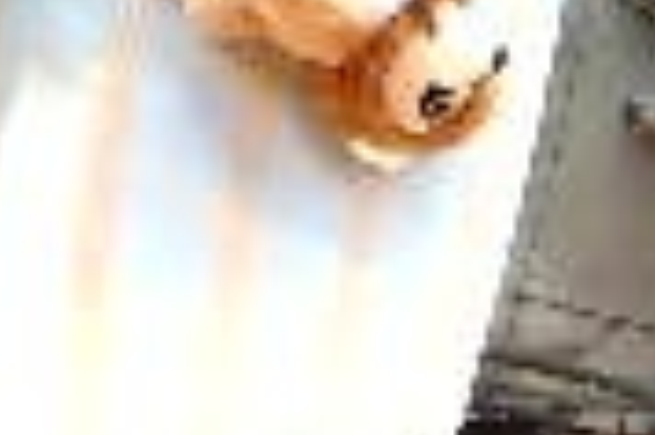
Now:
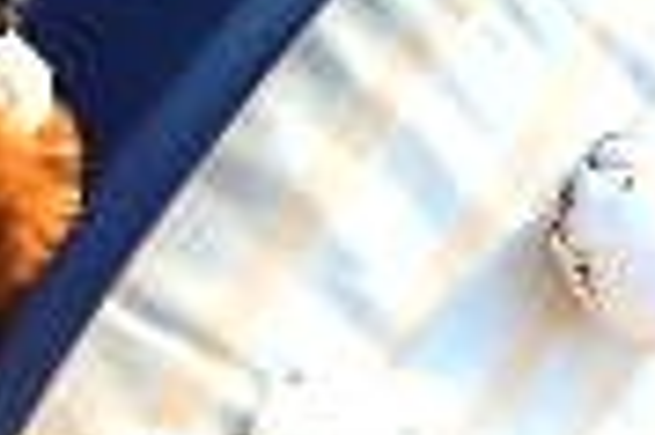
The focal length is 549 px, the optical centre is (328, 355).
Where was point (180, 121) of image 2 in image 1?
moved
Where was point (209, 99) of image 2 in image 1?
moved
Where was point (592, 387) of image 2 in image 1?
out of view
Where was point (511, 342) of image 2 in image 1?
out of view
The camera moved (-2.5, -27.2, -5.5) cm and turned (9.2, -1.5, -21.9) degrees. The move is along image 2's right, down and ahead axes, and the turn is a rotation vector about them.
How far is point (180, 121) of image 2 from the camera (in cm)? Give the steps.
Same point in image 1: it moved, so can't triangulate
Estimated depth ~ 10.6 cm
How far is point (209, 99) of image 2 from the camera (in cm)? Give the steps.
Same point in image 1: it moved, so can't triangulate
Estimated depth ~ 10.6 cm
